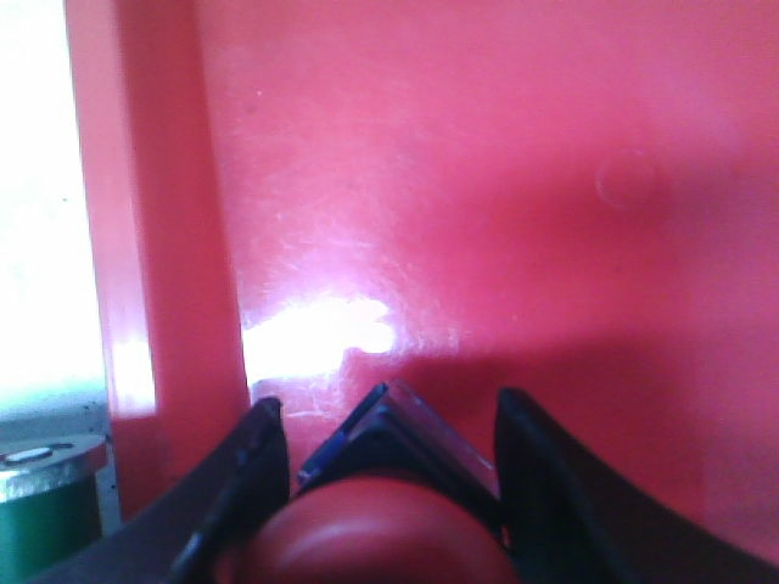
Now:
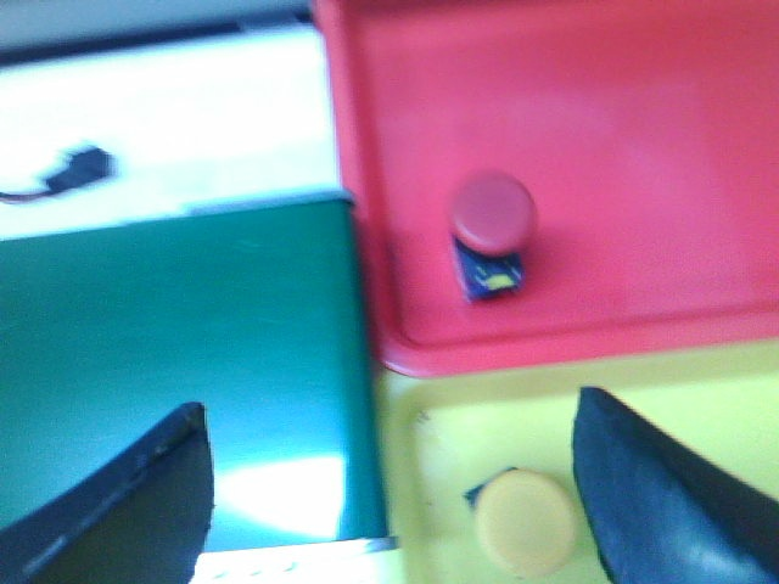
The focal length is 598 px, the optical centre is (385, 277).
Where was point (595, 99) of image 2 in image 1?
[680, 37]
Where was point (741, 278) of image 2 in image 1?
out of view
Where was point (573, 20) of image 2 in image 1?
out of view
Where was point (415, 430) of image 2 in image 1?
out of view
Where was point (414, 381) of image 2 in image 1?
out of view
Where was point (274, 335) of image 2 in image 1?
out of view
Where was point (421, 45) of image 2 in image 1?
out of view
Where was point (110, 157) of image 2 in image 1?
out of view
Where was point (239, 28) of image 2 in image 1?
out of view
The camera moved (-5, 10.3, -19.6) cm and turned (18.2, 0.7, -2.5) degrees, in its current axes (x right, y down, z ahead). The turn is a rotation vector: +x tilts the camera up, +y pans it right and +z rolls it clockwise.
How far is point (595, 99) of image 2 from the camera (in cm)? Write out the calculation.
Same point in image 1: (680, 37)
Lens distortion: small
With the camera's turn undone = (680, 37) rotated by (-18.2, -0.7, 2.5) degrees = (657, 251)
Disparity in y = 251 - 99 = 152 px
Pixels from centre = 251 - 277 = -26 px
Depth = (focal length * move down - pixels from centre * move ahead) / disparity = (598 * 10.3 - (-26) * (-19.6)) / 152 = (6159.4 - 509.6) / 152 = 5649.8 / 152 = 37.2 cm
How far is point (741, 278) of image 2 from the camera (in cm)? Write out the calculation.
Same point in image 1: out of view, so can't triangulate
Depth: about 32.8 cm
